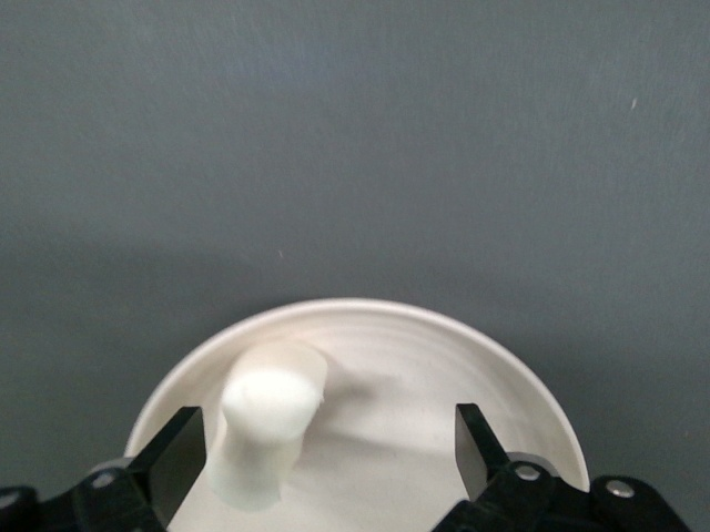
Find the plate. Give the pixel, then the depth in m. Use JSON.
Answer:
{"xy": [444, 378], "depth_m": 0.189}

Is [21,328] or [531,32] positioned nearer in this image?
[531,32]

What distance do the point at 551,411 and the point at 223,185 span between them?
6.45 inches

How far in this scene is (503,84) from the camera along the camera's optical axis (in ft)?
0.560

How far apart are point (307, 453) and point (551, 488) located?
0.421 ft

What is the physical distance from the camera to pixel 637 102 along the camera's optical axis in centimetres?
17.0

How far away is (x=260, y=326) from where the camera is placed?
0.169m

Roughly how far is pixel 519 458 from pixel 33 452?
226 mm

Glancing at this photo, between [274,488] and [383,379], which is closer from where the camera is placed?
[274,488]

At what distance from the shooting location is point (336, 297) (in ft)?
0.623

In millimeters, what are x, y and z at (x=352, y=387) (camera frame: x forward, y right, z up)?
(193, -3, -52)

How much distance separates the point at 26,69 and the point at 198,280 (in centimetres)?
11.0

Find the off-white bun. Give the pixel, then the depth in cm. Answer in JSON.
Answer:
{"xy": [266, 428], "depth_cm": 16.3}

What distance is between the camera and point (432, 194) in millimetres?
180

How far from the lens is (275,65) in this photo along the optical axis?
172mm

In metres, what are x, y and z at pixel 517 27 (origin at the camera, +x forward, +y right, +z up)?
(0.166, 0.062, 0.095)

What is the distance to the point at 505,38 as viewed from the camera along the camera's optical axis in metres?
0.167

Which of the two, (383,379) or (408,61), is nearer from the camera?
(408,61)

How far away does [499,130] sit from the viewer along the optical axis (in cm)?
17.4
